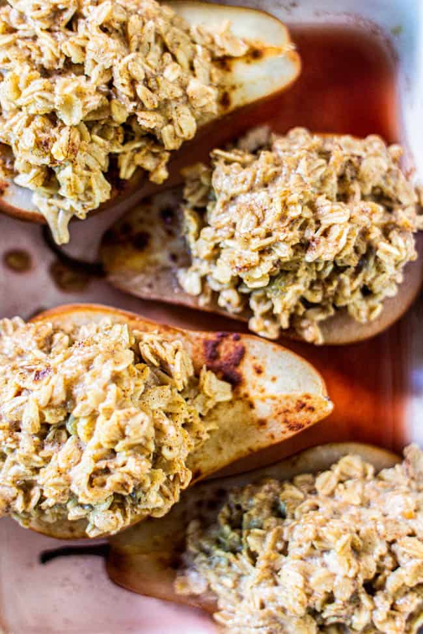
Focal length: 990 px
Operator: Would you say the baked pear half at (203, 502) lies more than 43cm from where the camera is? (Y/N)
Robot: N
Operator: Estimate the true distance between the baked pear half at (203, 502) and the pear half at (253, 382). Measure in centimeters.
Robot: 4.1cm
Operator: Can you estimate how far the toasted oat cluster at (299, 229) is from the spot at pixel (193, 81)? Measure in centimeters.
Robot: 4.7cm
